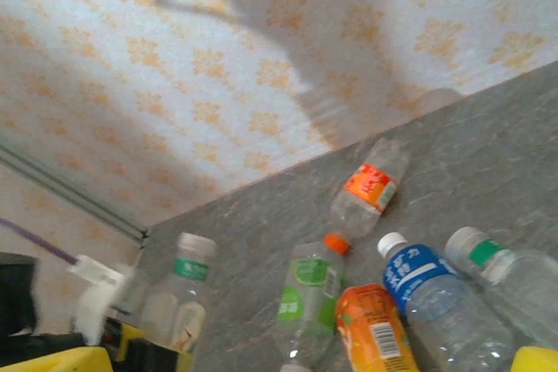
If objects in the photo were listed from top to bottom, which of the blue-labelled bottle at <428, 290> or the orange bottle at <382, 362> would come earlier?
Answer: the blue-labelled bottle
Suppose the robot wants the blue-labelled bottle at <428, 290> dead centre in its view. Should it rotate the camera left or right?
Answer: right
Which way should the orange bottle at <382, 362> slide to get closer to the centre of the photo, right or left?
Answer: left
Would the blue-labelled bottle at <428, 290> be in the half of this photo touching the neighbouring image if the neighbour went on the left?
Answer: no
